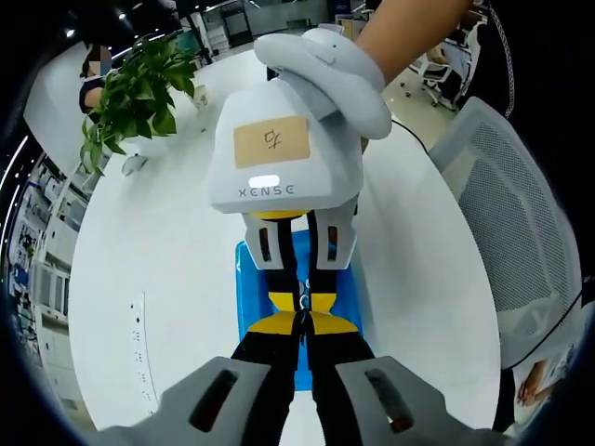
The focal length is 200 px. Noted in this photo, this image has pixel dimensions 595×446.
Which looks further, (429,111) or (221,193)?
(429,111)

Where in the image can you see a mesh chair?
(506,205)

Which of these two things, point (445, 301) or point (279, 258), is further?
point (445, 301)

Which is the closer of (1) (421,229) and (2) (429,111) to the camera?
(1) (421,229)

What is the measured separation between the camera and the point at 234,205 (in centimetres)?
6.7

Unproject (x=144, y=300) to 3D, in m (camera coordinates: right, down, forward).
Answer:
(-0.282, 0.139, 0.249)

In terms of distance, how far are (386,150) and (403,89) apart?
2.29m

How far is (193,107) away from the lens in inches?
22.12

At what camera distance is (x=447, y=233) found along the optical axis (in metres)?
0.23

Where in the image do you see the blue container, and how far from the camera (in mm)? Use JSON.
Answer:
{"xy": [247, 297], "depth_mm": 200}

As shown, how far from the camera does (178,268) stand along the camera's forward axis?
27.1 centimetres

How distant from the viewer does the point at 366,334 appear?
197mm

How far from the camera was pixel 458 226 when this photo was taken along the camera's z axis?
23.6 cm

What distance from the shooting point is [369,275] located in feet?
0.76

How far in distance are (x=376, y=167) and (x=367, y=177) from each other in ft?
0.10

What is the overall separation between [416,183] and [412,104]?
2003mm

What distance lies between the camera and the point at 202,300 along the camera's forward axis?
24.2 cm

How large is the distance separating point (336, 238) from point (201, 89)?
2.147ft

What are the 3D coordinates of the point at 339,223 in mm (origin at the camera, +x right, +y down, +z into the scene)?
(27, 0, 135)
